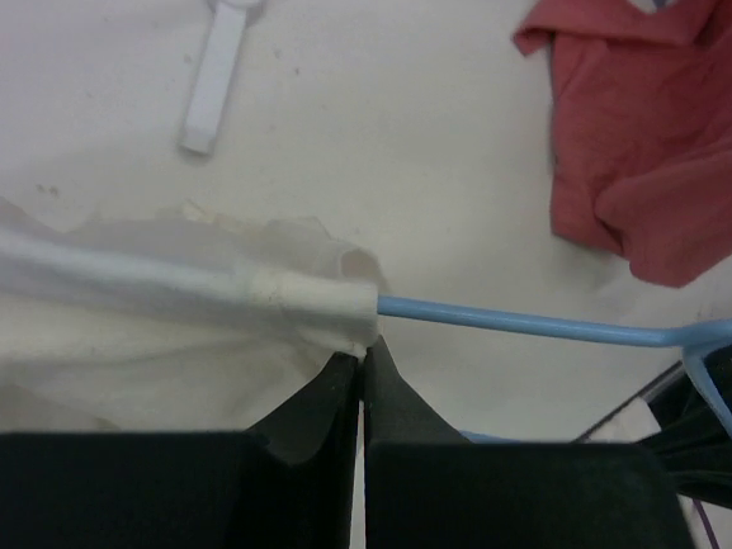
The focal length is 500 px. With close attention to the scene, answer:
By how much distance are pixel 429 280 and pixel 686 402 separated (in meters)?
0.350

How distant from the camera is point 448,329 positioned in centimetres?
51.9

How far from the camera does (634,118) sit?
24.07 inches

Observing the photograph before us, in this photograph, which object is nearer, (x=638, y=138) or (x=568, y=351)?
(x=568, y=351)

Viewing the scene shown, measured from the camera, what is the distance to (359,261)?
497mm

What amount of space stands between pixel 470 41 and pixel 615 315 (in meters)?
0.373

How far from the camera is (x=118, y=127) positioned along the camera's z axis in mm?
475

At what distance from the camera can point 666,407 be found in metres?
0.558

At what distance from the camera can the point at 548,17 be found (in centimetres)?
58.6

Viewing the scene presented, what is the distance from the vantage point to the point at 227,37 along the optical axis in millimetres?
496

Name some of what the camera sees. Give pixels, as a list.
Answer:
- t-shirt [163,283]
- light-blue wire hanger [543,329]

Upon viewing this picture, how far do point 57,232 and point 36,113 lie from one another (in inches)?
4.59

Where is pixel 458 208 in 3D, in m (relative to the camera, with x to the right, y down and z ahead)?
(0.103, -0.073, 0.548)

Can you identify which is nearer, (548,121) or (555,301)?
(555,301)

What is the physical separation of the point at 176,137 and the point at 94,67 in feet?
0.326

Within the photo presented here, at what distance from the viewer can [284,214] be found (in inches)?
19.64

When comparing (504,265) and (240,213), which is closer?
(240,213)

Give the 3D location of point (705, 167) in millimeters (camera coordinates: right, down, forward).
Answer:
(290, -91, 407)
